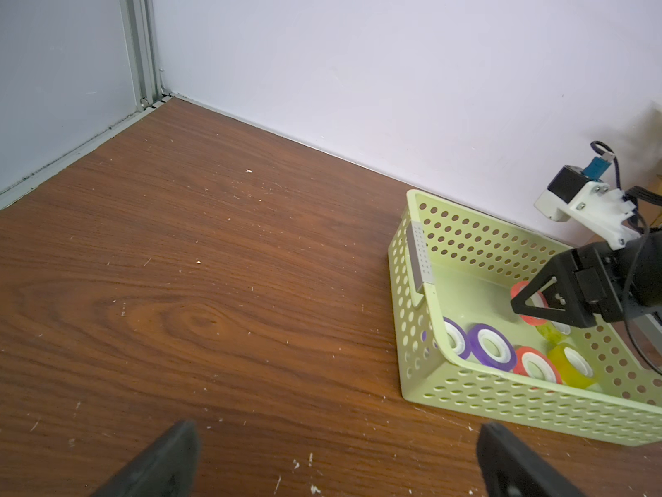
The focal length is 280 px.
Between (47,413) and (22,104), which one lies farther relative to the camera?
(22,104)

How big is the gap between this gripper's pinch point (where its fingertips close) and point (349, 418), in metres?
0.139

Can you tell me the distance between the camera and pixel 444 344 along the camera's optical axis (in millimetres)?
185

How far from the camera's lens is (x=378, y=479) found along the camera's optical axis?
188 mm

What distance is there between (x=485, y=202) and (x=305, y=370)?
0.544 meters

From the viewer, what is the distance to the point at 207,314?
0.240 metres

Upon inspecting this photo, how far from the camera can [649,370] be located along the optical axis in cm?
28.4

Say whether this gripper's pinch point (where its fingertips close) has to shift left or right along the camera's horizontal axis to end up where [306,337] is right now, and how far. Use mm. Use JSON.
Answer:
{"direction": "left", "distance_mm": 25}

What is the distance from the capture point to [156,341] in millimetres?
213

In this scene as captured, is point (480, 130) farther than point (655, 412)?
Yes

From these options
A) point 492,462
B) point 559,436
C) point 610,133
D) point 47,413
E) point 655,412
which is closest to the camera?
point 492,462

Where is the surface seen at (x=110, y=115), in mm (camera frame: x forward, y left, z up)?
(425, 318, 178)

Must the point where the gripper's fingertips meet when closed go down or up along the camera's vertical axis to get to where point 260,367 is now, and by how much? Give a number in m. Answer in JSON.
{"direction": "down", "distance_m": 0.033}

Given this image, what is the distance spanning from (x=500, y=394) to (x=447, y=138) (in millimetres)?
448

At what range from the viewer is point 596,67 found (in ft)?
1.451

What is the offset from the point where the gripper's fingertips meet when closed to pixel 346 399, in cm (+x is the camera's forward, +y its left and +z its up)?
(12.9, -1.0, -6.0)

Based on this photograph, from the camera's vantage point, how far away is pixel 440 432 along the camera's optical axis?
224 millimetres

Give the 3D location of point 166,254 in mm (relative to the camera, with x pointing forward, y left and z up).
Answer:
(270, 156, -7)

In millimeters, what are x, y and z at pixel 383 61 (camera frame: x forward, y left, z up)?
(468, -87, 282)

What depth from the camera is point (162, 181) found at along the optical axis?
342mm

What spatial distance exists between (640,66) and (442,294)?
1.563 ft

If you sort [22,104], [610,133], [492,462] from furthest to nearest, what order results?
[610,133] > [22,104] > [492,462]

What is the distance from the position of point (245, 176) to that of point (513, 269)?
15.69 inches

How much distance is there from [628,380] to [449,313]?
0.210m

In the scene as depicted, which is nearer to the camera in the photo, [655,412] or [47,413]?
[47,413]

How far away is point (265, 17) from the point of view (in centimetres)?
45.0

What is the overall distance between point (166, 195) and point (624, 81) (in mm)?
697
